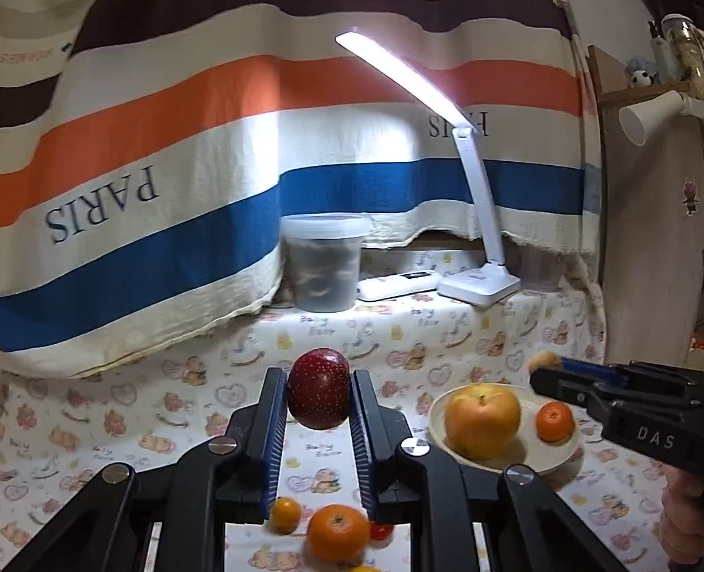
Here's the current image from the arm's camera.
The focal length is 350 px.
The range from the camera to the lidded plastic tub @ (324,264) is 0.39 m.
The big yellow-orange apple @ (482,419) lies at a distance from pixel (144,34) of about 0.52 m.
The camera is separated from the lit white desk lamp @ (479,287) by 0.45 m.
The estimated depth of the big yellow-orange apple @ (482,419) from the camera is 0.31 m.
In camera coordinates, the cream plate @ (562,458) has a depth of 0.31 m.
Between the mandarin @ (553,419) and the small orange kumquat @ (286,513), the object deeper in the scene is the mandarin.
